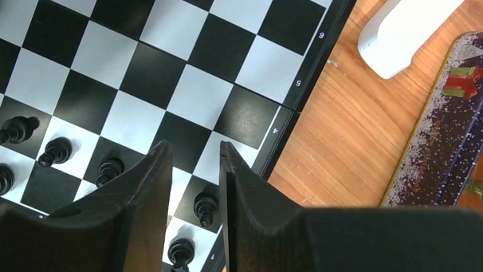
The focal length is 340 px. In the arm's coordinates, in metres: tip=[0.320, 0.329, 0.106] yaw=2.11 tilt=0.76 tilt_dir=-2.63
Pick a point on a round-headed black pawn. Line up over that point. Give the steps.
Round-headed black pawn: pixel (206, 204)
Going straight down, the gripper lands at: (196, 125)
Error right in the image ~ 0.006 m
Error up in the image ~ -0.050 m
Image right, in the arm's axes = (cos(yaw), sin(yaw)) = (cos(2.11), sin(2.11)) = (-0.513, 0.858)
Image up, in the arm's axes = (-sin(yaw), cos(yaw)) = (-0.858, -0.513)
Move = error right * image right + error up * image up = 0.006 * (-0.513, 0.858) + (-0.050) * (-0.858, -0.513) = (0.040, 0.031) m
New position = tip + move = (0.320, 0.329) + (0.040, 0.031) = (0.360, 0.360) m
Length of the move = sqrt(0.040**2 + 0.031**2) = 0.051 m
Lined up before the move (within 0.02 m)? 0.051 >= 0.02, so no
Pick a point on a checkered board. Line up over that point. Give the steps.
Checkered board: pixel (161, 39)
Going straight down, the gripper lands at: (196, 125)
Error right in the image ~ -0.021 m
Error up in the image ~ 0.052 m
Image right, in the arm's axes = (cos(yaw), sin(yaw)) = (cos(2.11), sin(2.11)) = (-0.513, 0.858)
Image up, in the arm's axes = (-sin(yaw), cos(yaw)) = (-0.858, -0.513)
Move = error right * image right + error up * image up = -0.021 * (-0.513, 0.858) + 0.052 * (-0.858, -0.513) = (-0.034, -0.045) m
New position = tip + move = (0.320, 0.329) + (-0.034, -0.045) = (0.286, 0.284) m
Length of the move = sqrt((-0.034)**2 + (-0.045)**2) = 0.056 m
Lined up before the move (within 0.02 m)? 0.056 >= 0.02, so no
